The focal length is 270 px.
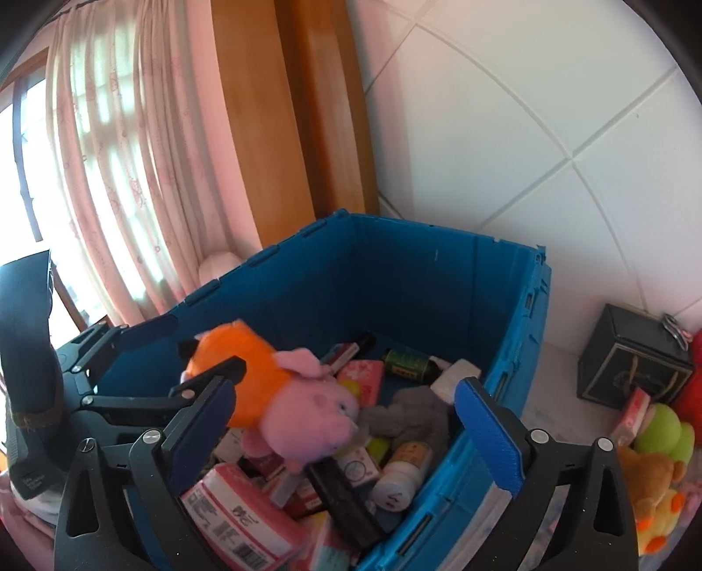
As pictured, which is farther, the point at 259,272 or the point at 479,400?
the point at 259,272

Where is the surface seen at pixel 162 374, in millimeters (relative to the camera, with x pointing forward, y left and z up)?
(328, 281, -114)

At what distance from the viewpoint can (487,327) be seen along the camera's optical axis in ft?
1.531

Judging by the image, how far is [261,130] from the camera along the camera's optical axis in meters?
0.563

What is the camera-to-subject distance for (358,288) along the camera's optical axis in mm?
611

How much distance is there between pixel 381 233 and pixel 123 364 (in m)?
0.517

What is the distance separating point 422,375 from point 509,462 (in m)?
0.456

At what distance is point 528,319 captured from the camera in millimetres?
229

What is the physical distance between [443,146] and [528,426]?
59.5 centimetres

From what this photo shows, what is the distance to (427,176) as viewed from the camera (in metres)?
0.558

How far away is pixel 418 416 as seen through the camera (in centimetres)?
34.5

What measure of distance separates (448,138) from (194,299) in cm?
57.0

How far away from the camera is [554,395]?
0.417 m

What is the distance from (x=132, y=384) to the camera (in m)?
0.290

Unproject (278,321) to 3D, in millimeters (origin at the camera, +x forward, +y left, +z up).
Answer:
(478, 124, -40)

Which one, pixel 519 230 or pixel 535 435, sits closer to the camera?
pixel 535 435

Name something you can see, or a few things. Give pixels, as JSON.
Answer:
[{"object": "pink carton", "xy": [237, 514]}, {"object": "dark sleeve", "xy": [31, 351]}]

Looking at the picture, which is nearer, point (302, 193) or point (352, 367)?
point (352, 367)
